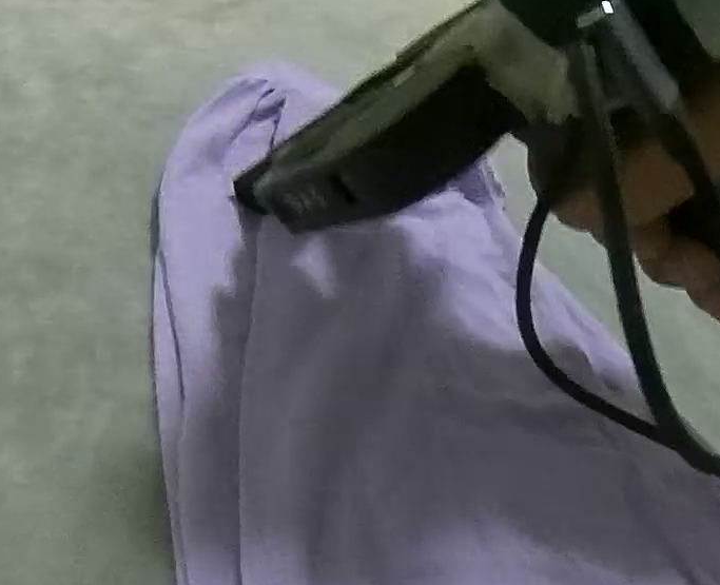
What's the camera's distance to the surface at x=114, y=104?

34.1 centimeters

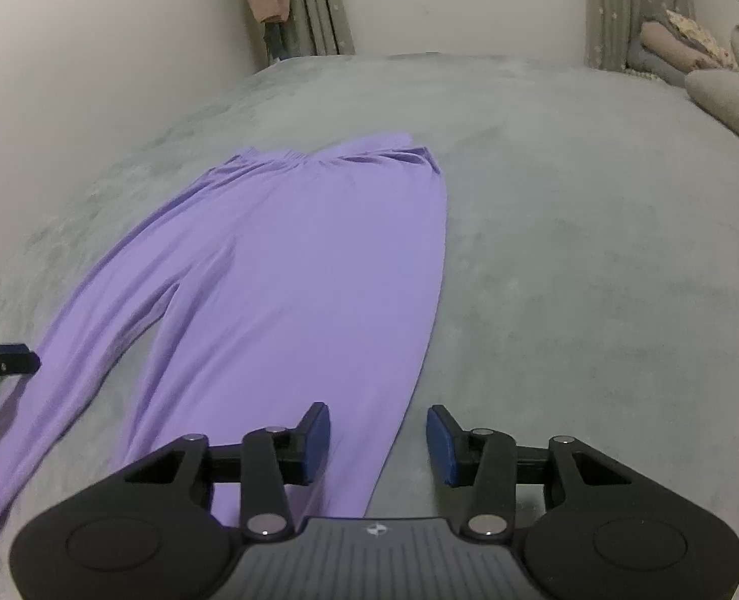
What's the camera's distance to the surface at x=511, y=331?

19.7 centimeters

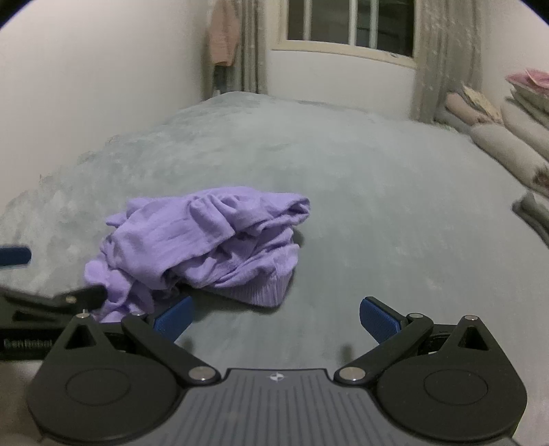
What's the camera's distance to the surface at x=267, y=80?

221.0 centimeters

